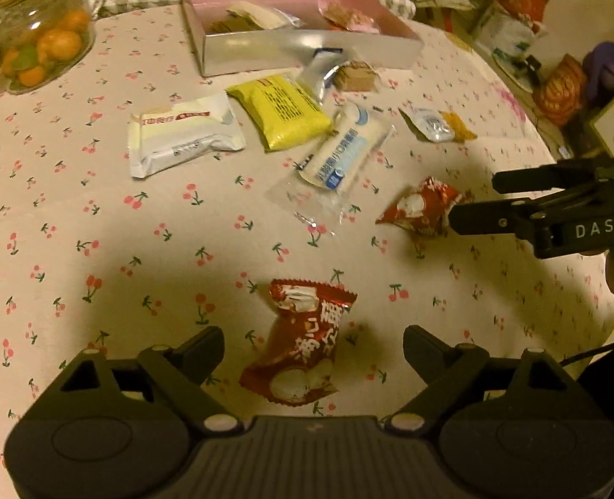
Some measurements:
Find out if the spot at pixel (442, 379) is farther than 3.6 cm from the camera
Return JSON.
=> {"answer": true}
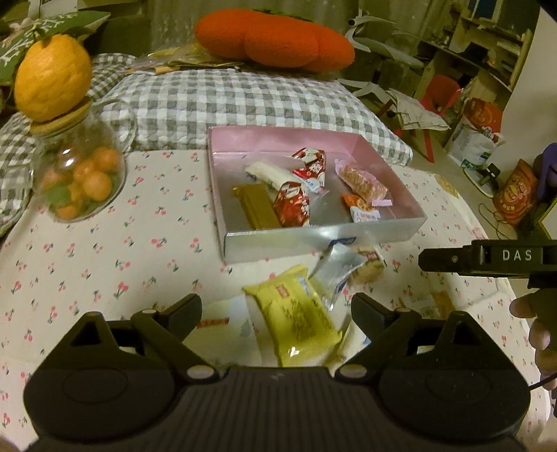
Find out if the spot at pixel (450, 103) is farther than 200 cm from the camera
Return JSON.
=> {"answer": false}
